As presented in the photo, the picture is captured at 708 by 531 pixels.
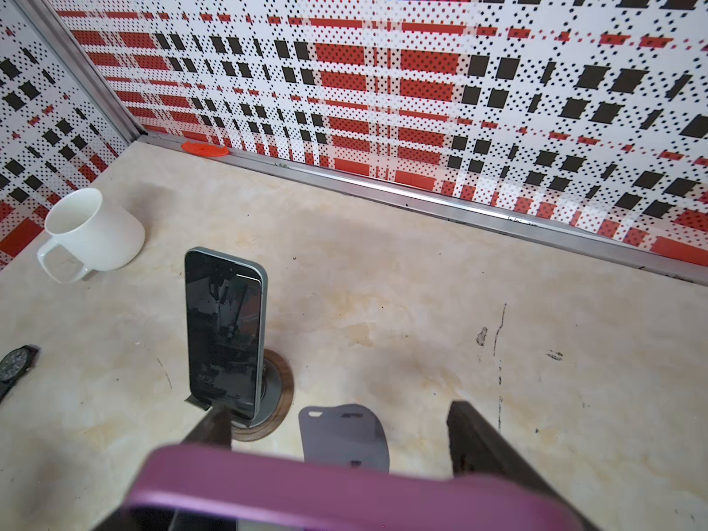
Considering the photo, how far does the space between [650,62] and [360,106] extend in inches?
12.18

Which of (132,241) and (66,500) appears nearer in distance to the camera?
(66,500)

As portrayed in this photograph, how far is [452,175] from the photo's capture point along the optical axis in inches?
18.88

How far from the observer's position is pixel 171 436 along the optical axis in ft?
1.077

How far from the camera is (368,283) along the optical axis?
405mm

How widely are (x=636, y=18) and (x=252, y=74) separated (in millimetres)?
455

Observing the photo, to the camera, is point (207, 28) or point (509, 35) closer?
point (509, 35)

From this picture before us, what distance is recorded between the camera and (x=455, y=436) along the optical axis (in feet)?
0.268

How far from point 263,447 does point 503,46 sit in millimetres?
473

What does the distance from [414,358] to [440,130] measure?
0.966ft

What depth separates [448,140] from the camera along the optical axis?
435 millimetres

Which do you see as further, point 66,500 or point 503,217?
point 503,217

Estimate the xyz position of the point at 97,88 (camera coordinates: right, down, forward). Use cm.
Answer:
(-50.8, -32.5, 55.4)

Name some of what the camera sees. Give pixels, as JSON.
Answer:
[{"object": "purple-cased phone", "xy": [346, 487]}]

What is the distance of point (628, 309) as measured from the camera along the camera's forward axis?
365mm

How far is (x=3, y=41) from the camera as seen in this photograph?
445mm

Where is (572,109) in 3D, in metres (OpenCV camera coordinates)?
(0.245, -0.164, 0.347)

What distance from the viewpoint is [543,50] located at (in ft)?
1.023
